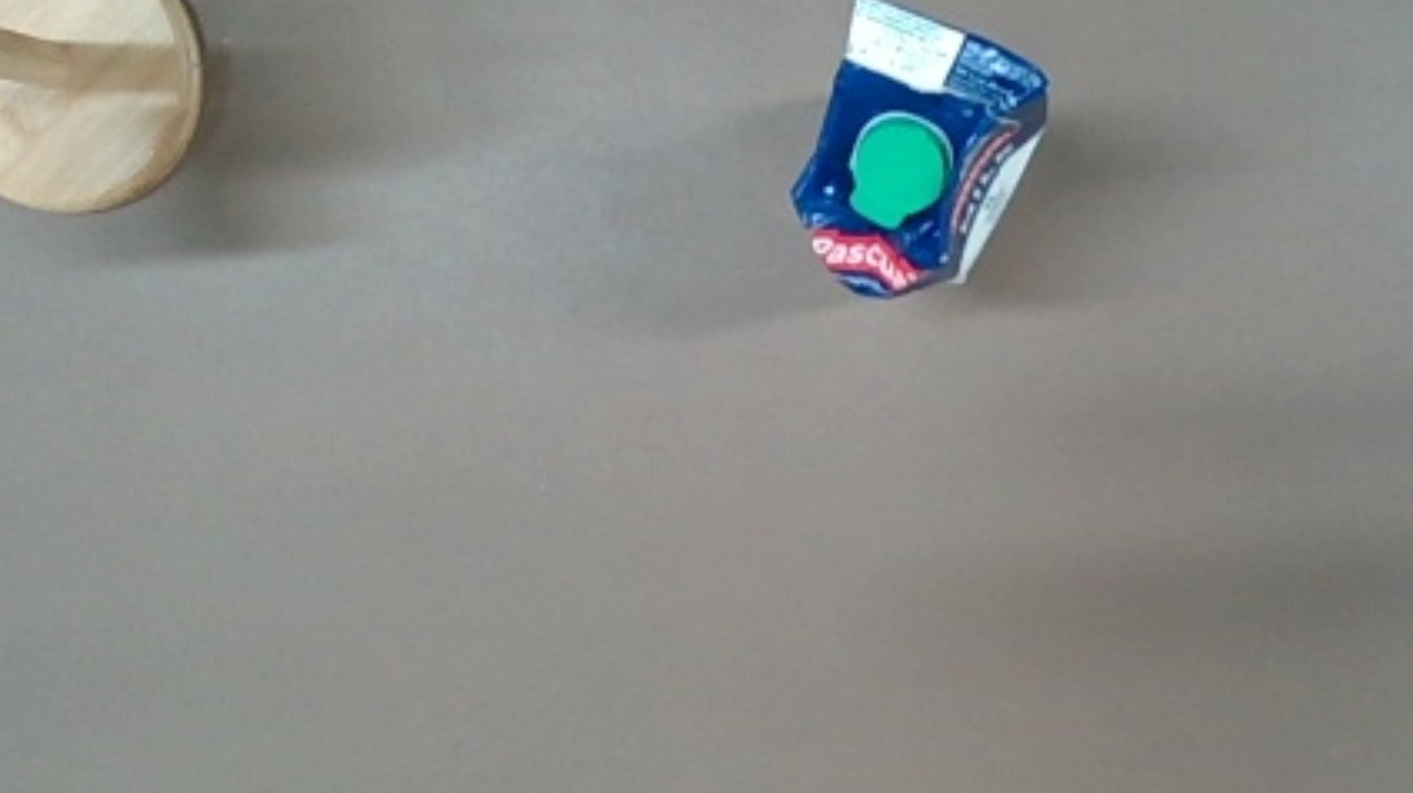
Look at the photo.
the green cap at (904, 154) est. width - 3.3 centimetres
estimated depth of the green cap at (904, 154) - 43.0 centimetres
